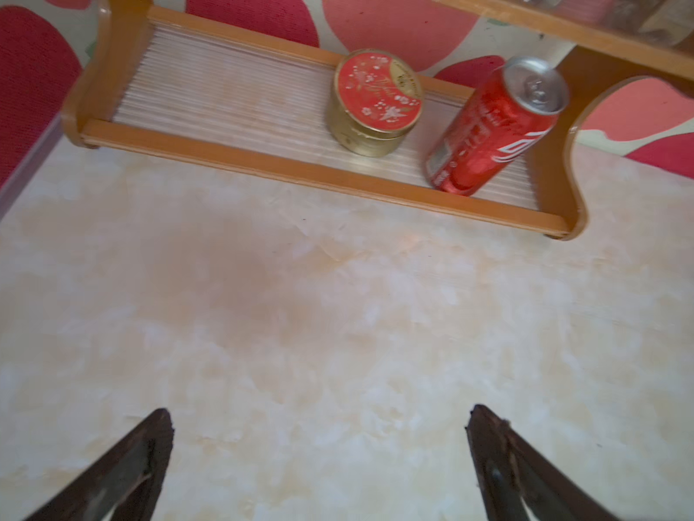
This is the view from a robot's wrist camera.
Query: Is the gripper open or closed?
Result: Wide open
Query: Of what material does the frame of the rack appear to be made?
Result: Wood, apparently
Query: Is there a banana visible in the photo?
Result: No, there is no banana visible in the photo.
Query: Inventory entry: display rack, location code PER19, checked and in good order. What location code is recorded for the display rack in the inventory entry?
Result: The recorded location code is PER19.
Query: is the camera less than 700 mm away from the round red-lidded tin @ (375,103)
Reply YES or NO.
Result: YES
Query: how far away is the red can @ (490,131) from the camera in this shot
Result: 248 mm
